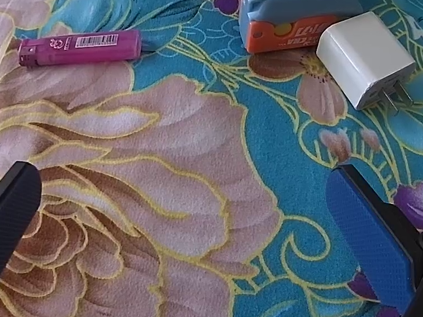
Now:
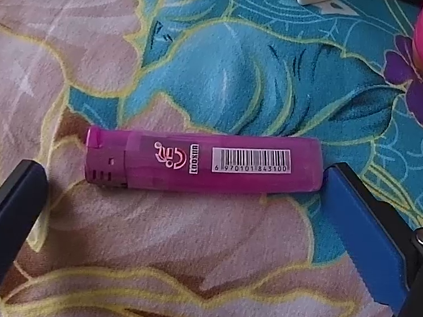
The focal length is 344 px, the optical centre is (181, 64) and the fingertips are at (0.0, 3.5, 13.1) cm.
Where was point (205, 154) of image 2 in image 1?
[73, 40]
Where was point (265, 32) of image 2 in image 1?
out of view
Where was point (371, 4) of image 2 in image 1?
out of view
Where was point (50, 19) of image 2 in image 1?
[8, 1]
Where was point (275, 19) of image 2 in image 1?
out of view
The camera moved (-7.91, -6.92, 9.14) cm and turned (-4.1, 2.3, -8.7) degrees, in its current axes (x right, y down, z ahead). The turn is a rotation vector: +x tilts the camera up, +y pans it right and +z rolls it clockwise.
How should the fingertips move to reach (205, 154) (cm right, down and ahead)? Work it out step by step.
Same point in image 1: (73, 40)
Lens distortion: small
Corrected for the turn = (73, 40) rotated by (4.1, -2.3, 8.7) degrees = (63, -3)
Shift in y = -3 − 154 = -157 px
Pixels from centre = -3 − 64 = -67 px
Depth = (focal length × move down − pixels from centre × move ahead) / shift = (344 × (-6.92) − (-67) × 9.14) / (-157) = (-2380.48 − (-612.38)) / (-157) = -1768.1 / (-157) = 11.3 cm
Right of the camera = (x − centre x) × depth / focal length = (205 − 181) × 11.3 / 344 = 0.8 cm
Down from the camera = (y − centre y) × depth / focal length = (154 − 64) × 11.3 / 344 = 3.0 cm
Offset = (right, down, depth) − fingertips = (0.8, 3.0, 11.3) − (0.0, 3.5, 13.1) = (0.8, -0.5, -1.8) cm
Between the fingers? yes
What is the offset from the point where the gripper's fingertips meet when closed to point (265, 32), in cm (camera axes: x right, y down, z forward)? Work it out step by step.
Same point in image 1: out of view, so can't triangulate
Depth ≈ 14.6 cm
Right of the camera = (x − centre x) × depth / focal length = (265 − 181) × 14.6 / 344 = 3.6 cm
Down from the camera = (y − centre y) × depth / focal length = (32 − 64) × 14.6 / 344 = -1.4 cm
Offset = (right, down, depth) − fingertips = (3.6, -1.4, 14.6) − (0.0, 3.5, 13.1) = (3.6, -4.9, 1.5) cm
Between the fingers? no
